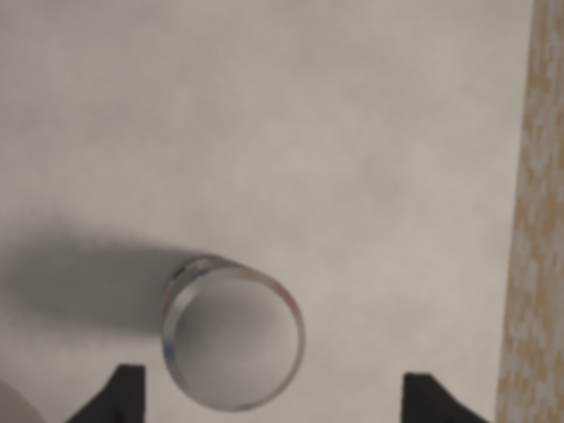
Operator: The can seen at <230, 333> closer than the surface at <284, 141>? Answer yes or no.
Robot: yes
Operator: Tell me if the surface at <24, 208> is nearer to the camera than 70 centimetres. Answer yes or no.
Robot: yes
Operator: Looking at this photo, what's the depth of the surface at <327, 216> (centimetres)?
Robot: The depth is 33.6 centimetres.
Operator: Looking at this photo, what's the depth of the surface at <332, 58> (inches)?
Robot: Looks like 13.4 inches.
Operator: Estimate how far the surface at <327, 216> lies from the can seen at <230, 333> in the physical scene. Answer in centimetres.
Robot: Best guess: 16.2 centimetres.
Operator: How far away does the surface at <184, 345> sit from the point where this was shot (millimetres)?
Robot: The depth is 182 millimetres.
